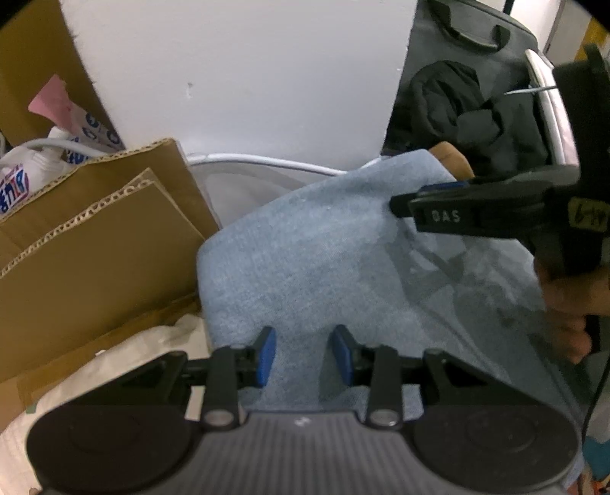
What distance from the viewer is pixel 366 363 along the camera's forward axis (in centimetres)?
10.3

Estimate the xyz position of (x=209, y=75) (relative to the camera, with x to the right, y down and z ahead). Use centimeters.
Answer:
(-6.8, -13.7, 15.9)

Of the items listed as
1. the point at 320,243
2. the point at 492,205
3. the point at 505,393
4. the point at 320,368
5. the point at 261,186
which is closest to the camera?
the point at 505,393

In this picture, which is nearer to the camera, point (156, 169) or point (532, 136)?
point (156, 169)

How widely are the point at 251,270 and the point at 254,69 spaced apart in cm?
14.9

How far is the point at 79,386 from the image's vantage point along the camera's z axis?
267 mm

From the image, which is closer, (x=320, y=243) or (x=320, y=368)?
(x=320, y=368)

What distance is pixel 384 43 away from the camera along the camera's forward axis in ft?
0.63

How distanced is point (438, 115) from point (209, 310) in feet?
1.06

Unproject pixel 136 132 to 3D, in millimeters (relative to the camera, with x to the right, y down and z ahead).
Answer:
(-122, -99, 162)

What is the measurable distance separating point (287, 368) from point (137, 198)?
119 mm

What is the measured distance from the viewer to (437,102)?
31.0cm

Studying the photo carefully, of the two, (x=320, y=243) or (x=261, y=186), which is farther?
(x=261, y=186)

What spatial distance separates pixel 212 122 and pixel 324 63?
10.5 centimetres

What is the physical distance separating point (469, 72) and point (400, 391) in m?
0.55

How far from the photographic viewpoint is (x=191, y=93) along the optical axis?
0.536 ft

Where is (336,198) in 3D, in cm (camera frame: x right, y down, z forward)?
(2.3, -5.5, 21.1)

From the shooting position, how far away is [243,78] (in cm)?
17.4

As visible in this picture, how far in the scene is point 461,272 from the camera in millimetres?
174

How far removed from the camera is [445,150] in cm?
25.9

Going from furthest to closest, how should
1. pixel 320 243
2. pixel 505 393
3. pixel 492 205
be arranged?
pixel 320 243, pixel 492 205, pixel 505 393

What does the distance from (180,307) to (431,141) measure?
346mm

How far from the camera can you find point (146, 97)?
14.6 cm
